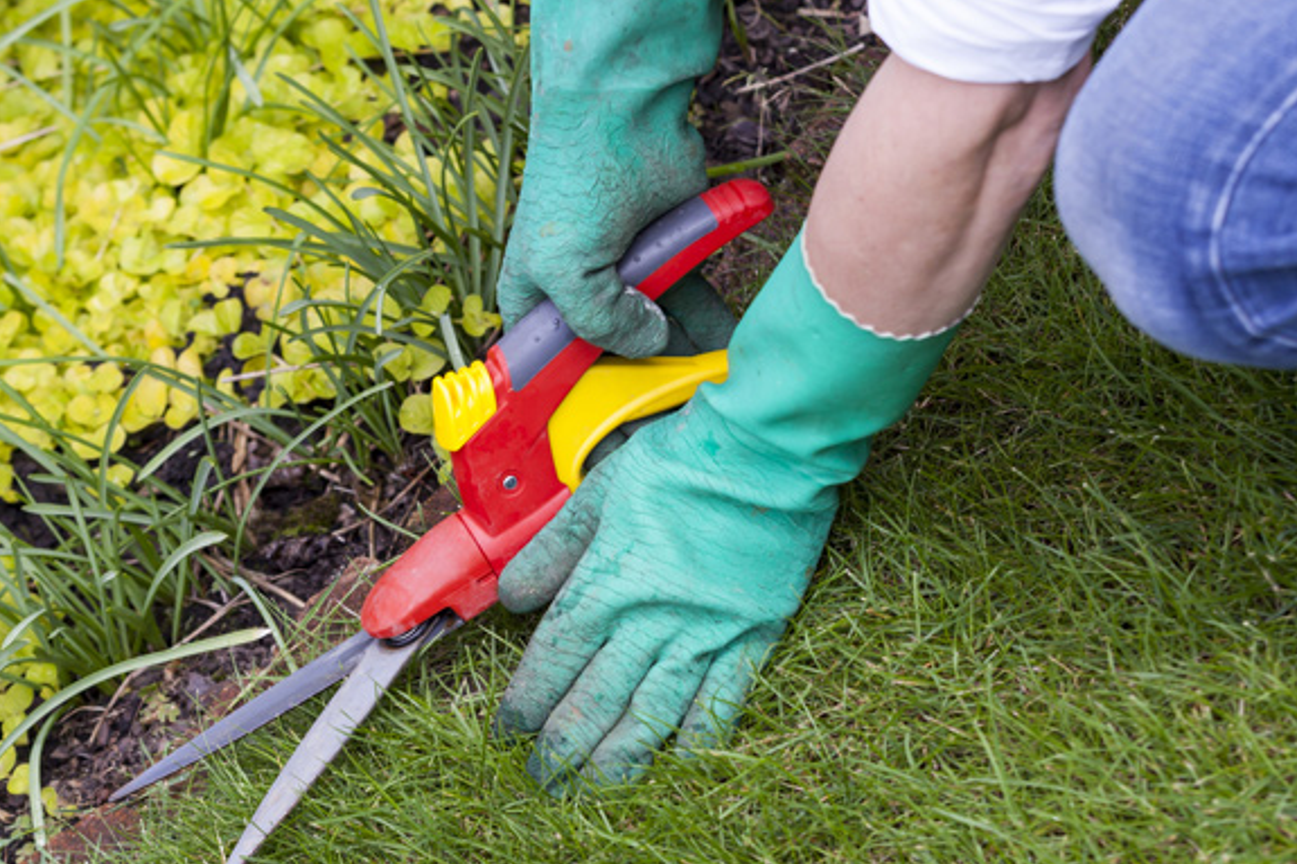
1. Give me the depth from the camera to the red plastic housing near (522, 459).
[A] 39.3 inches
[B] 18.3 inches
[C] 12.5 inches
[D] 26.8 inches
[D] 26.8 inches
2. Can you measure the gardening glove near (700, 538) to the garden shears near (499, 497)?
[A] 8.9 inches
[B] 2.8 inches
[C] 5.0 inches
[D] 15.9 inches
[B] 2.8 inches
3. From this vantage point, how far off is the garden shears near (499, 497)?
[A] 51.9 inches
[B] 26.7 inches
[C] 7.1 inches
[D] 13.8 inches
[B] 26.7 inches
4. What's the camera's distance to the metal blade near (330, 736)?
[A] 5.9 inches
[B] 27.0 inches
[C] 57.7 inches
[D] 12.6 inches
[B] 27.0 inches
